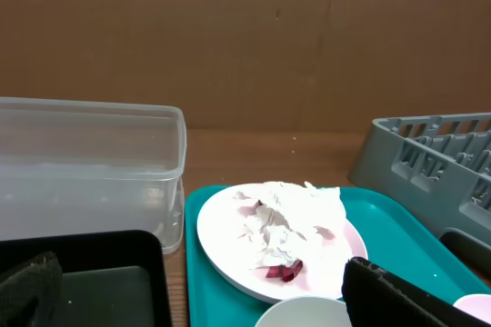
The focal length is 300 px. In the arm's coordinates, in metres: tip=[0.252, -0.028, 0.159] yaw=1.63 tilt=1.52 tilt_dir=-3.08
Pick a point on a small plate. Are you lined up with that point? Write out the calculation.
Small plate: at (316, 282)
Where the gripper would land, going straight down: below the picture
Gap right in the picture ~ 0.130 m
Gap up in the picture ~ 0.135 m
Picture right, in the arm's axes = (cos(yaw), sin(yaw)) = (cos(1.63), sin(1.63)) = (-0.059, 0.998)
Picture up, in the arm's axes = (-sin(yaw), cos(yaw)) = (-0.998, -0.059)
Move = gap right * picture right + gap up * picture up = 0.130 * (-0.059, 0.998) + 0.135 * (-0.998, -0.059) = (-0.142, 0.122) m
New position = tip + move = (0.252, -0.028) + (-0.142, 0.122) = (0.110, 0.094) m
Length of the move = sqrt((-0.142)**2 + 0.122**2) = 0.187 m
Lined up (within 0.02 m)? 0.187 >= 0.02, so no
